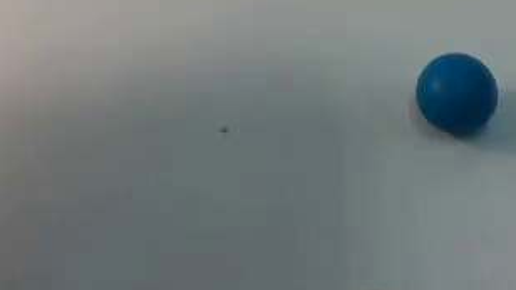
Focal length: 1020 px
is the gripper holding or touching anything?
nothing that can be seen

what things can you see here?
a blue ball, a small dark speck, a pale grey surface

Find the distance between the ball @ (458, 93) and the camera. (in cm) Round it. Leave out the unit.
53

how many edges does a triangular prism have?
a triangular prism has nine edges.

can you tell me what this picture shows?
a smooth blue ball sits near the right side of a plain pale grey surface, with a tiny dark speck elsewhere on it.

